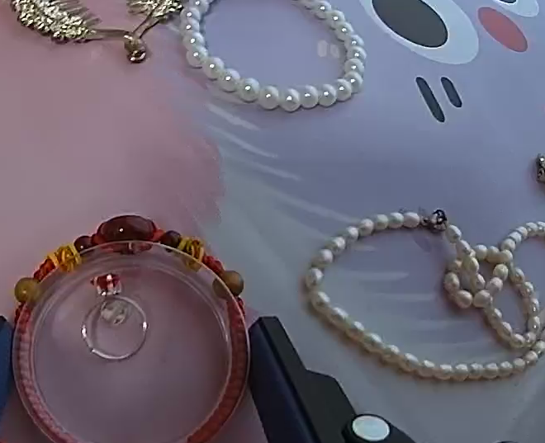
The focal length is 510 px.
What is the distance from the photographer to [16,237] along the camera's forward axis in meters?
0.127

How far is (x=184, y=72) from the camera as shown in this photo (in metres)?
0.170

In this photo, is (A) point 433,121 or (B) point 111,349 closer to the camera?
(B) point 111,349

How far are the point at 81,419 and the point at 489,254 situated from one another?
14.0 centimetres

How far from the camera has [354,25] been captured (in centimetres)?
20.8

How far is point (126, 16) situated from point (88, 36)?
0.063 ft

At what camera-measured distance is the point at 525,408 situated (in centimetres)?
14.9

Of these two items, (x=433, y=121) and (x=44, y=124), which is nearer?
(x=44, y=124)

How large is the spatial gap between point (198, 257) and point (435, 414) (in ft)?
0.280

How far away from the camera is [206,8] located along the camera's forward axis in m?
0.184

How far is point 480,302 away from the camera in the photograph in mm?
157

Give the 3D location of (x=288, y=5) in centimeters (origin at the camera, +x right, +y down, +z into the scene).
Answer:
(1.1, -9.0, 20.3)

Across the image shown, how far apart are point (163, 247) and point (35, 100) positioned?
70 millimetres

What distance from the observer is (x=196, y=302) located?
0.436 feet

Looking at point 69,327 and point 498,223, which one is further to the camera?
point 498,223

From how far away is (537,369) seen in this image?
0.158 metres

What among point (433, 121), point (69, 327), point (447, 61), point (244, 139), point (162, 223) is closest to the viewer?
point (69, 327)

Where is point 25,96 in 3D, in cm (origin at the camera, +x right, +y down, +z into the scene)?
(-8.0, -4.2, 14.9)

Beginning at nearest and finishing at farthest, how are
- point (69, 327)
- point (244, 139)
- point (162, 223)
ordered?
point (69, 327) < point (162, 223) < point (244, 139)

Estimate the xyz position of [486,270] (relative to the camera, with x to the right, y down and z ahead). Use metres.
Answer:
(0.076, 0.017, 0.167)

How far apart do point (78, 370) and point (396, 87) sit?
155 millimetres

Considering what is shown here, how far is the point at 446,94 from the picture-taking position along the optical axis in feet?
0.666

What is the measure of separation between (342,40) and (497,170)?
0.082 metres
